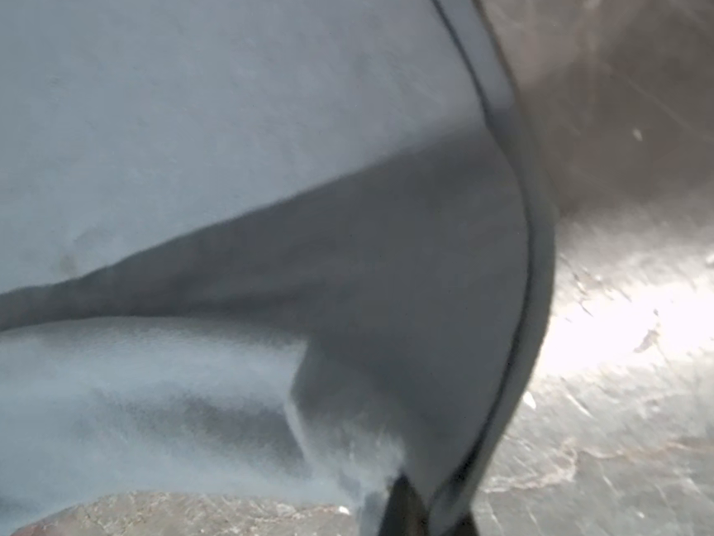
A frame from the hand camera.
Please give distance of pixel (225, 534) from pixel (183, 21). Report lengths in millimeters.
about 213 mm
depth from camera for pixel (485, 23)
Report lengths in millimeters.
about 114 mm
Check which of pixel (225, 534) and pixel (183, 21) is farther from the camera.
pixel (225, 534)
